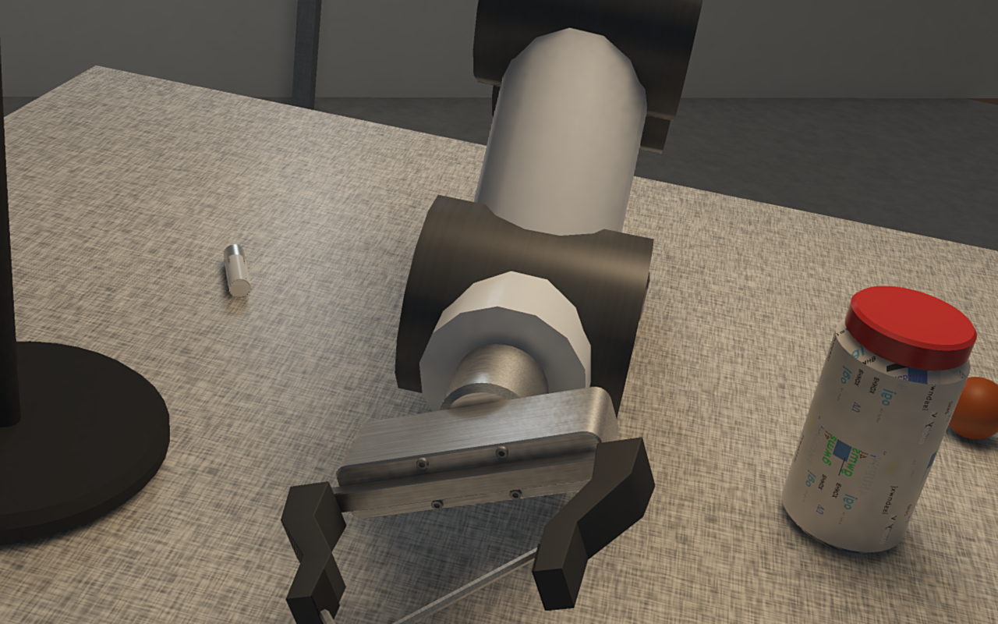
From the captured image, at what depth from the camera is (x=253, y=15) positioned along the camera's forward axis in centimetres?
362.6

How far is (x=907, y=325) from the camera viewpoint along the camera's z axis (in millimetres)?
581

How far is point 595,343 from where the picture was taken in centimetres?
54.7

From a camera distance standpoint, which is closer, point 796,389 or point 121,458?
point 121,458

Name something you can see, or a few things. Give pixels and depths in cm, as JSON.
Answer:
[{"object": "battery", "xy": [236, 271], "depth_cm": 77.7}, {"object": "ball", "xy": [976, 409], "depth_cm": 73.0}]

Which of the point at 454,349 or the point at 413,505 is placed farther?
the point at 454,349

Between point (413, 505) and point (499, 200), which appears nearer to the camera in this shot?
point (413, 505)

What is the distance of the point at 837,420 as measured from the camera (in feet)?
1.98

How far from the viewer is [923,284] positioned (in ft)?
3.12

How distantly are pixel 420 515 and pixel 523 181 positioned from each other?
0.18 meters

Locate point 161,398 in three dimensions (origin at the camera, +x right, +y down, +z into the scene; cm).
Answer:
(-18.4, 4.8, 64.0)

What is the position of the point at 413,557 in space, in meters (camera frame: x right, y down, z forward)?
(-0.042, 0.122, 0.580)

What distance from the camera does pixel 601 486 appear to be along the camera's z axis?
423 mm

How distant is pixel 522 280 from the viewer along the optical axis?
54.7 cm

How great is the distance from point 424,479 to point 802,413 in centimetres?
35.8

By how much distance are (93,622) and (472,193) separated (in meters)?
0.55

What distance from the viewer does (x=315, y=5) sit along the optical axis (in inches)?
128.56

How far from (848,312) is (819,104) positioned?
4.20 metres
